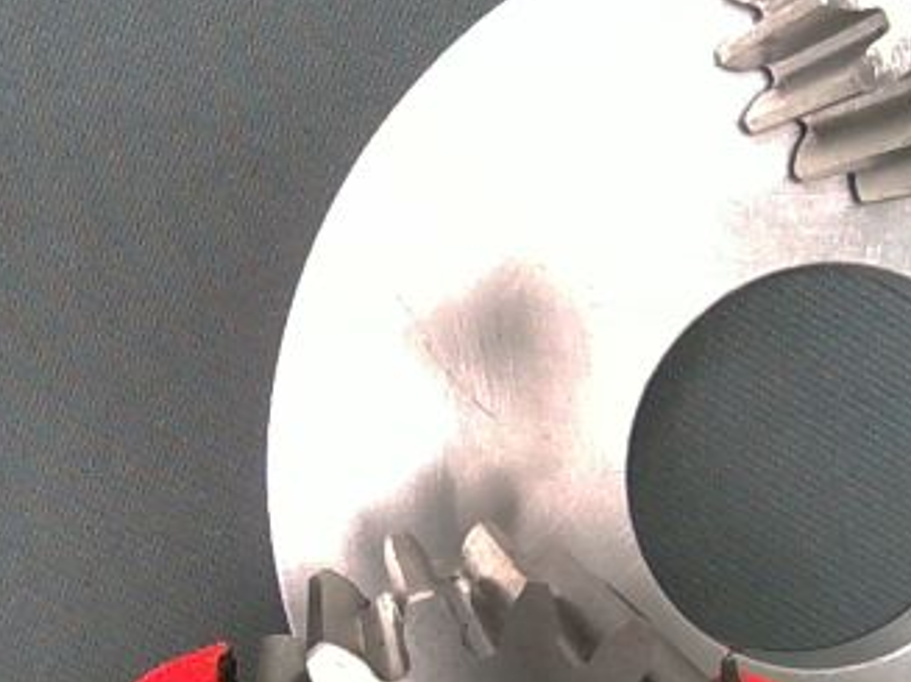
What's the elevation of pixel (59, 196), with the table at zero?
Around 0.000 meters

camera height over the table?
Around 0.142 meters

